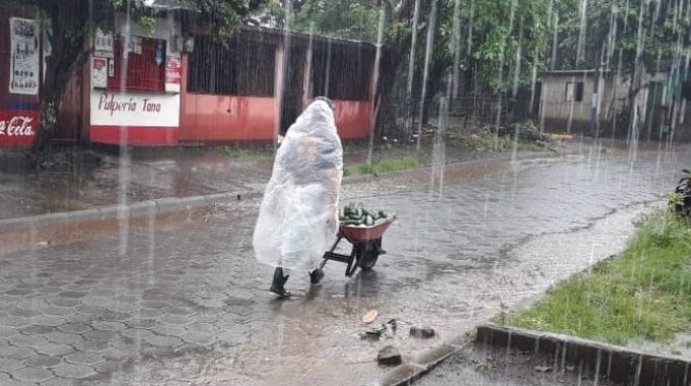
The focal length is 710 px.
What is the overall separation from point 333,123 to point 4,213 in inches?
207

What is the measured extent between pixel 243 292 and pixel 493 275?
274cm

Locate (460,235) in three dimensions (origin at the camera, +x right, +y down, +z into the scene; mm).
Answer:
(1597, 586, 9862)

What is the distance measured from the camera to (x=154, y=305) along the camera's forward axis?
6.15 m

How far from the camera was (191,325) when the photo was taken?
18.7 ft

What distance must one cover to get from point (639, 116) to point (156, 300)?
3191 cm

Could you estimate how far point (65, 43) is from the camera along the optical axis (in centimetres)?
1294

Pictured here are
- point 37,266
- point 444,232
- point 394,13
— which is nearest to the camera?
point 37,266

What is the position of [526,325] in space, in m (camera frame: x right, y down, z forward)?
(1.37, 1.01, 5.38)

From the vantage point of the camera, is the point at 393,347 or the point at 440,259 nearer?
the point at 393,347

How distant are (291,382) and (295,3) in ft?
89.6

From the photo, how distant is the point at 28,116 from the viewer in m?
14.5

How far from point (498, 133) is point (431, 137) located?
3961 millimetres

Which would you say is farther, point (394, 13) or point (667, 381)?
point (394, 13)

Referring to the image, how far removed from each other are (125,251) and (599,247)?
19.6 feet

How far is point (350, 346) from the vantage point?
5.36 meters

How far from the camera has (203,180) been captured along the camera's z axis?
44.4 ft

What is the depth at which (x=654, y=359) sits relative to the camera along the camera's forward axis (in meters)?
4.67

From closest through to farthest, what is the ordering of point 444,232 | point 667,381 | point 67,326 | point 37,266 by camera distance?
point 667,381
point 67,326
point 37,266
point 444,232

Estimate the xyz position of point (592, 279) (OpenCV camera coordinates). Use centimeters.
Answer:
(236, 83, 674)

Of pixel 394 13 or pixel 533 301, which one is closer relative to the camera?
pixel 533 301

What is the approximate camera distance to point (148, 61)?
16.3m

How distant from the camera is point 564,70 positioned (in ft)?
119
